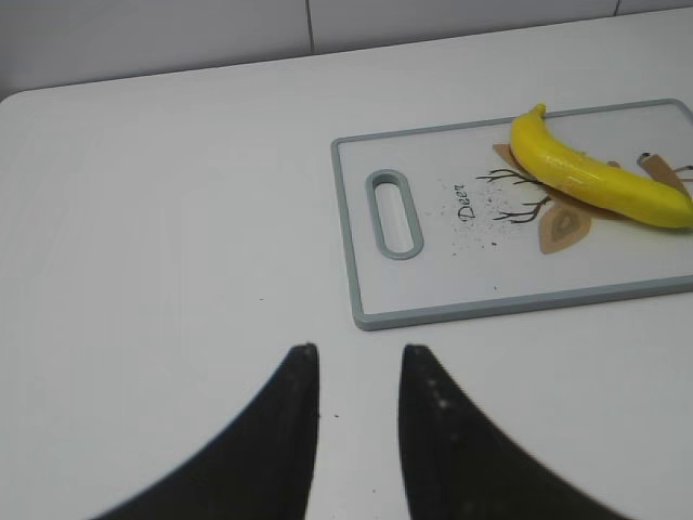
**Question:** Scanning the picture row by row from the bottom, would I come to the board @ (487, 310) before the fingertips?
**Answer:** no

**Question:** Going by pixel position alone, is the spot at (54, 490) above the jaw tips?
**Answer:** no

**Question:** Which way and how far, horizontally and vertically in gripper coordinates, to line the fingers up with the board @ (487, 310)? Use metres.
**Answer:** right 0.103 m; down 0.118 m

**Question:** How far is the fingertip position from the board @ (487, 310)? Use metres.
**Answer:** 0.307 m

